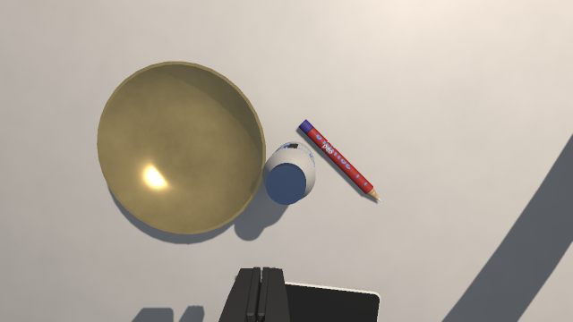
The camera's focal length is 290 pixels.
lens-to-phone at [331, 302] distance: 34 centimetres
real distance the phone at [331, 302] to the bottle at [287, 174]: 21 centimetres
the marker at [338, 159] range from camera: 31 centimetres
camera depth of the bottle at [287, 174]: 21 centimetres
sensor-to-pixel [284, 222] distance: 33 centimetres
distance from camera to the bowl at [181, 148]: 33 centimetres
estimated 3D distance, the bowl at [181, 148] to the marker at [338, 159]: 18 centimetres
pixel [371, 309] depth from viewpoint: 33 centimetres
